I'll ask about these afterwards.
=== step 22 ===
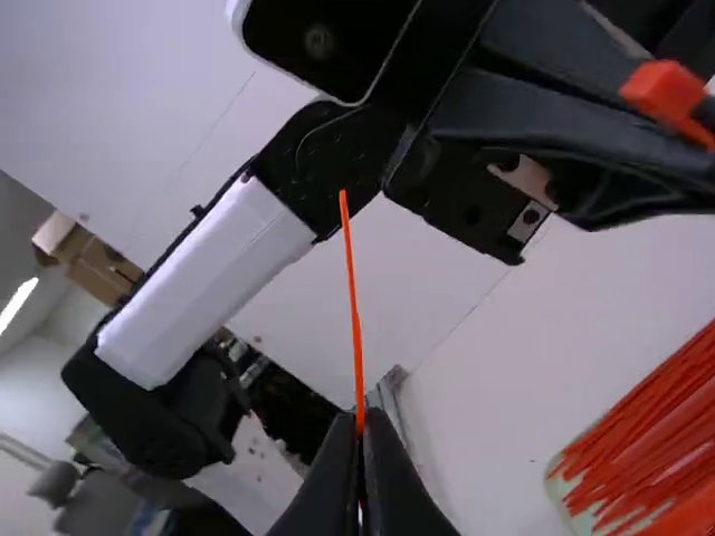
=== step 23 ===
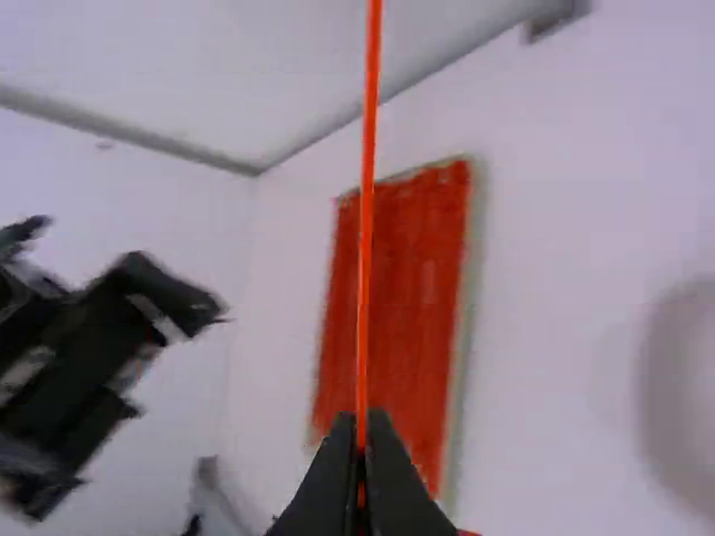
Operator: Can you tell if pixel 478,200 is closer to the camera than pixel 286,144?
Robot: yep
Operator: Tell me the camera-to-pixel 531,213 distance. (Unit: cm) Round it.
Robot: The depth is 38 centimetres.
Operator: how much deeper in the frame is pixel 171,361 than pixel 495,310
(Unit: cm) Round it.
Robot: Approximately 48 centimetres.
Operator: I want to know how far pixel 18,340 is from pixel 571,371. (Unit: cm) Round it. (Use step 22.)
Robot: 631 centimetres
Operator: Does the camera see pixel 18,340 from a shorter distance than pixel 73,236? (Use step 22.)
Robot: nope
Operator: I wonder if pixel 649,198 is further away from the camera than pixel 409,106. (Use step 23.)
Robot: nope
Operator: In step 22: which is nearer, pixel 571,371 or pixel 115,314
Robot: Pixel 115,314 is nearer the lens.
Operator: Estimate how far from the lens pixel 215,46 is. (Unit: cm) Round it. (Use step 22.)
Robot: 73 centimetres.
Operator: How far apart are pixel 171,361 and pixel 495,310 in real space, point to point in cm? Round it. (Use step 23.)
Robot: The distance is about 71 centimetres.
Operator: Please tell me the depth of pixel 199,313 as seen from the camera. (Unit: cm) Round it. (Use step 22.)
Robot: Approximately 28 centimetres.
